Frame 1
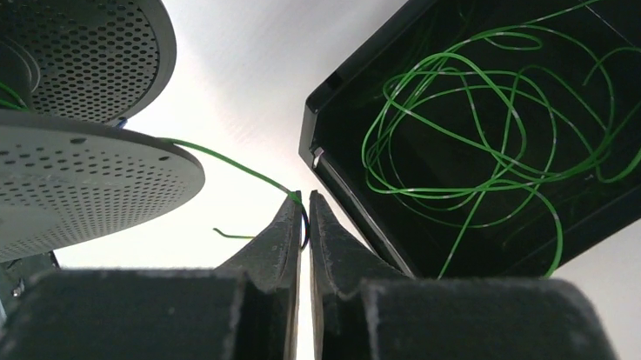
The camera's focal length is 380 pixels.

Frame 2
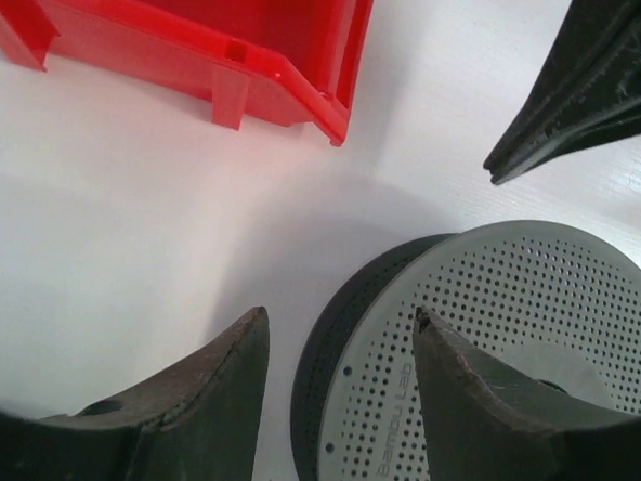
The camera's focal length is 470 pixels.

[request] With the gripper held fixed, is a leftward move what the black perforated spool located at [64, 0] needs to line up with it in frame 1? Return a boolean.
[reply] False
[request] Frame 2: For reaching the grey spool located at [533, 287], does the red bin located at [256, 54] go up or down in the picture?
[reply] down
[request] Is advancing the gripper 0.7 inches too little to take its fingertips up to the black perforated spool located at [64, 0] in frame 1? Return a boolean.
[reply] True
